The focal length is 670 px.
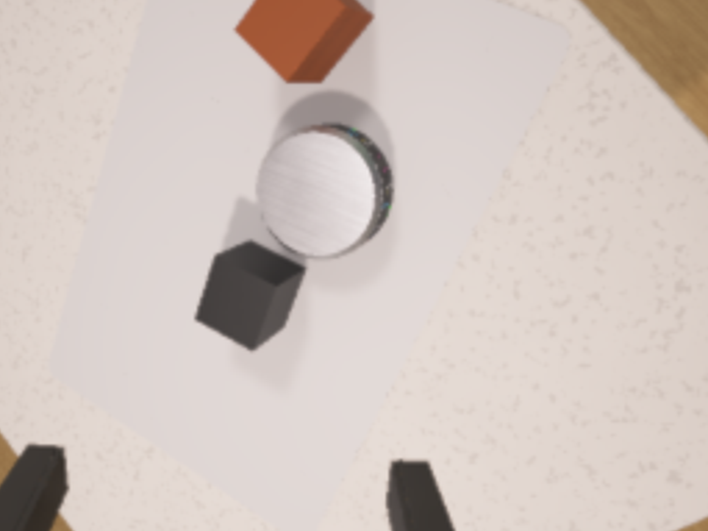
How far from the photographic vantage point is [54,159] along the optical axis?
0.521 m

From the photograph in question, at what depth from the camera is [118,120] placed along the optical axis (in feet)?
1.617

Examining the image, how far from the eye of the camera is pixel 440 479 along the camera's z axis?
1.578 feet

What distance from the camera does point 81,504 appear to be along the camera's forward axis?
23.57 inches

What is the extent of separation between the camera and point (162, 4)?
46.1 centimetres

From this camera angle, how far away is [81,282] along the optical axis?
21.19 inches

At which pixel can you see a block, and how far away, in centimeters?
(304, 20), 37.5 centimeters

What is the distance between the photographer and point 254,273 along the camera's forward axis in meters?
0.429

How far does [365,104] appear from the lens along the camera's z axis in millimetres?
435

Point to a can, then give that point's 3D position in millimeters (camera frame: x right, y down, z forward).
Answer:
(323, 190), at (-21, -47, 419)
